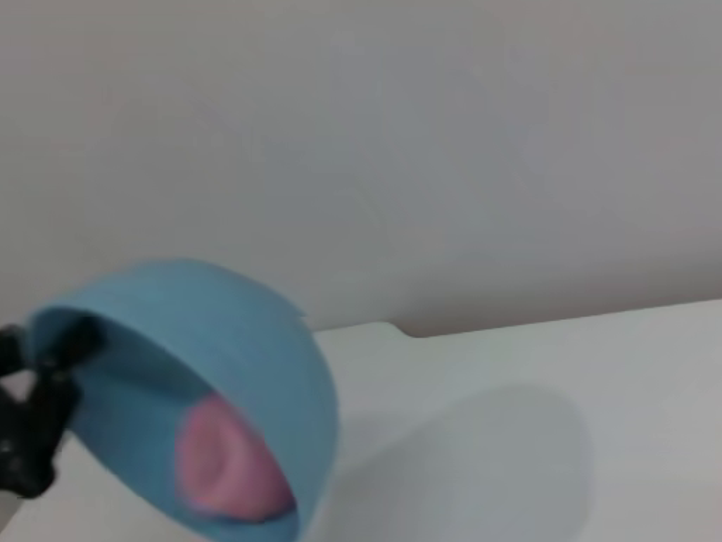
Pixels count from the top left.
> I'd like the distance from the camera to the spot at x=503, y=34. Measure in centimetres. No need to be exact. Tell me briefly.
In this image, the depth of the spot at x=503, y=34 is roughly 44 cm.
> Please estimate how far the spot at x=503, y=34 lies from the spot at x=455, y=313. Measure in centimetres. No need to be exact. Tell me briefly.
As the crow flies, the spot at x=503, y=34 to the spot at x=455, y=313 is 23 cm.
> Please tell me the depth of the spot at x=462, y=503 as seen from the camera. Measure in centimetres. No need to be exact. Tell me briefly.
The camera sees the spot at x=462, y=503 at a depth of 47 cm.
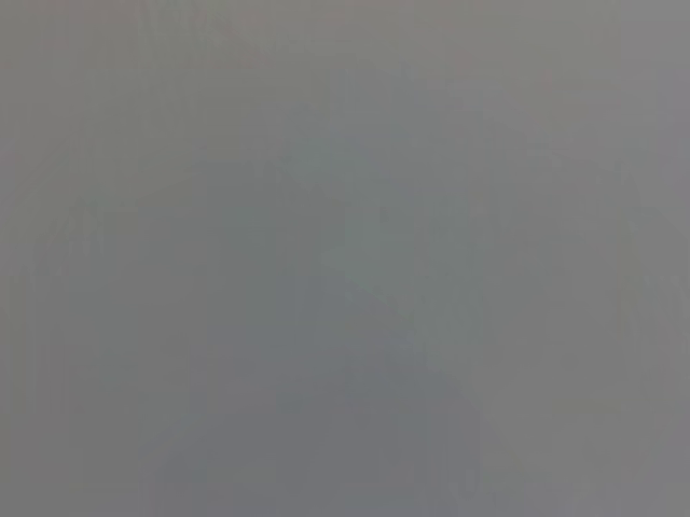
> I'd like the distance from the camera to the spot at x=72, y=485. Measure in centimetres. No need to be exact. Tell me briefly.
In this image, the depth of the spot at x=72, y=485 is roughly 40 cm.
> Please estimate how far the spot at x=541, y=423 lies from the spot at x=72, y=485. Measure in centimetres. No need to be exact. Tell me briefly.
As the crow flies, the spot at x=541, y=423 to the spot at x=72, y=485 is 28 cm.
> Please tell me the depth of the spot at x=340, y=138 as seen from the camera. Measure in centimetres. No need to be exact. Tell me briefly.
The camera sees the spot at x=340, y=138 at a depth of 36 cm.
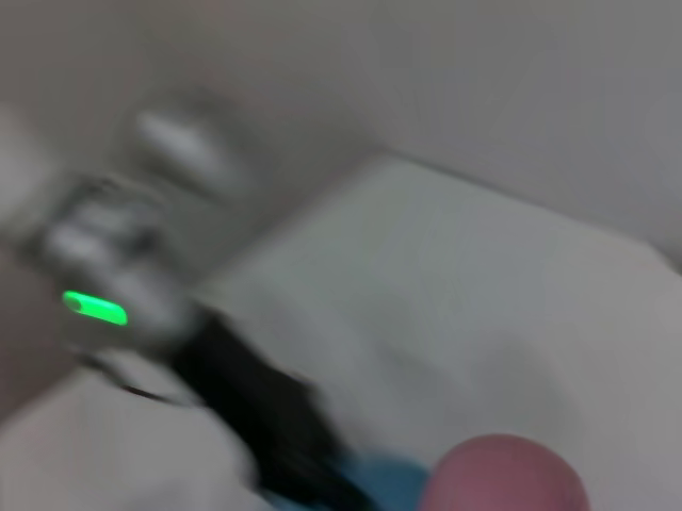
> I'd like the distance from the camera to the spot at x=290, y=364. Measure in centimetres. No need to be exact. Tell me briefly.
In this image, the depth of the spot at x=290, y=364 is roughly 66 cm.
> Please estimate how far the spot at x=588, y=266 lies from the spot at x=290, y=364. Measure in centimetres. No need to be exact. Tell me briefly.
As the crow flies, the spot at x=588, y=266 to the spot at x=290, y=364 is 30 cm.
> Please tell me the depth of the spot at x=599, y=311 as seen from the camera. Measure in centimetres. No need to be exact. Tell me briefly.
The camera sees the spot at x=599, y=311 at a depth of 54 cm.
